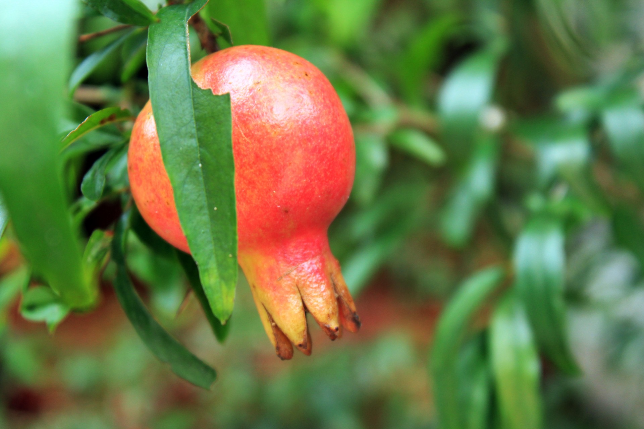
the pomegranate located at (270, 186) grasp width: 5 centimeters
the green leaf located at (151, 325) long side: 5 centimeters
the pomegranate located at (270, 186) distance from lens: 16 centimeters
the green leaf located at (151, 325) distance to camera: 20 centimeters
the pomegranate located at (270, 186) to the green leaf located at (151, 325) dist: 7 centimeters
